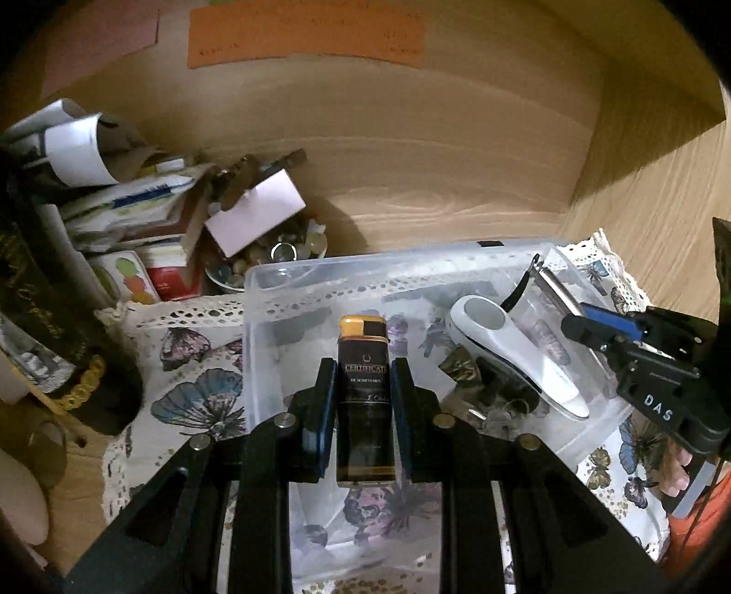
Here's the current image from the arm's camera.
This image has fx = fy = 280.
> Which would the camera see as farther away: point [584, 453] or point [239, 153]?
Point [239, 153].
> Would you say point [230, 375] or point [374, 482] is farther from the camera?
Point [230, 375].
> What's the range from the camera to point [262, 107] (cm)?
19.0 centimeters.
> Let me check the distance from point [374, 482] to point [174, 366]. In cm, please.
16.6 centimeters.
